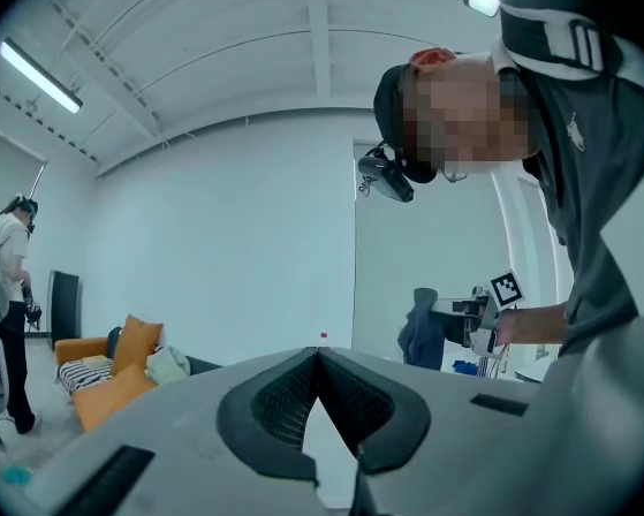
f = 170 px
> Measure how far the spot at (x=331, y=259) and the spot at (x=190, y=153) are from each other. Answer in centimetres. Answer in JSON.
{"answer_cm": 177.9}
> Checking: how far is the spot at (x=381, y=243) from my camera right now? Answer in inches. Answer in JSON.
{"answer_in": 49.1}
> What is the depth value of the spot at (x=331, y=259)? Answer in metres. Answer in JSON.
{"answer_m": 1.052}
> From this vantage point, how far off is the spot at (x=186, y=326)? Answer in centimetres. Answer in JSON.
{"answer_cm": 99.8}
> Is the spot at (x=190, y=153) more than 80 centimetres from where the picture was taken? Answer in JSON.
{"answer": true}
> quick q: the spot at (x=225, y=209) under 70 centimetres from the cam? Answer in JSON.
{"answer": false}
